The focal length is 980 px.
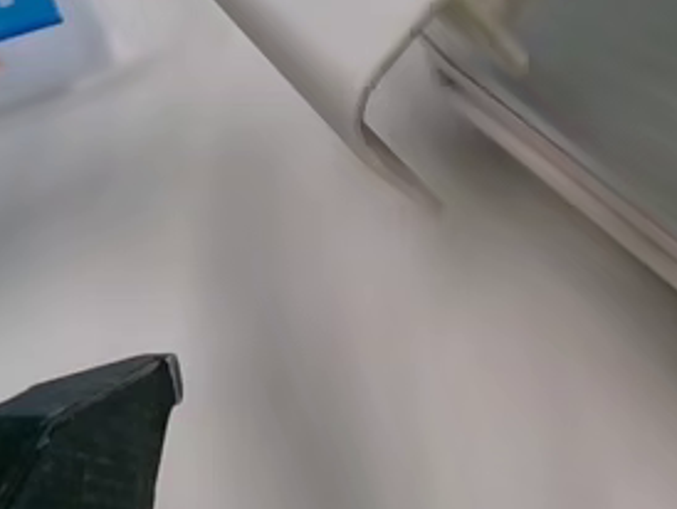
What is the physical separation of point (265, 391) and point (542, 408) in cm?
7.7

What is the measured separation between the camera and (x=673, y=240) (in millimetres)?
219

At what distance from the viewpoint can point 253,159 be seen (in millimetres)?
375

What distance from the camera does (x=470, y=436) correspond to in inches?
9.35

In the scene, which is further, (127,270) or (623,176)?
(127,270)

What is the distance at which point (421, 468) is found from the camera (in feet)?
0.766

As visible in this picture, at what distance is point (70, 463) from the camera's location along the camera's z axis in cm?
7.8

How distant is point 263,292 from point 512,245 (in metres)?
0.078

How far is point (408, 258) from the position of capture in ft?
0.985

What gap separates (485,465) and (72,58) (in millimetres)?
340

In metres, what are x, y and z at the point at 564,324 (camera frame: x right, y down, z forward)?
(0.061, 0.019, 0.260)

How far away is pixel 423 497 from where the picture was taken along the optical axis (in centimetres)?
22.7

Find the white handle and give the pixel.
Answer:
[305,6]

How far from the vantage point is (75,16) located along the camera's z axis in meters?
0.532

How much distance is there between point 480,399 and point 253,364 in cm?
6.8

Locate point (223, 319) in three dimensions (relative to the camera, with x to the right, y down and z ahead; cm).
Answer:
(-3.3, 2.0, 29.9)
